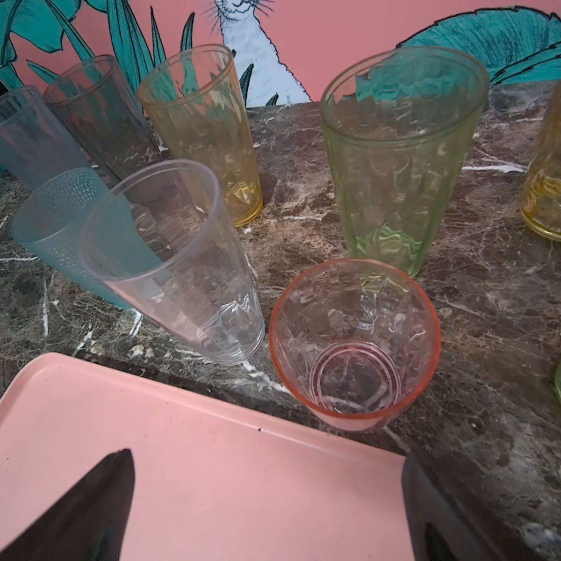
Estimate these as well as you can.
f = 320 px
> What planar nudge makes the fingers point straight at the tall bluish translucent tumbler at pixel (196, 293) (cm)? No need to be exact. Use signs: + is right and down.
-4, -1
> How much should the end effector move right or left, up or down, and forward or back to get to the salmon-pink tray at pixel (252, 485) (cm)? No need to be exact. Count right and down and forward as positive.
-1, 12, 7
> How far is it, along the gripper's heading, from the fingertips to the tall bluish translucent tumbler at pixel (196, 293) (cm)? No need to be exact.
9
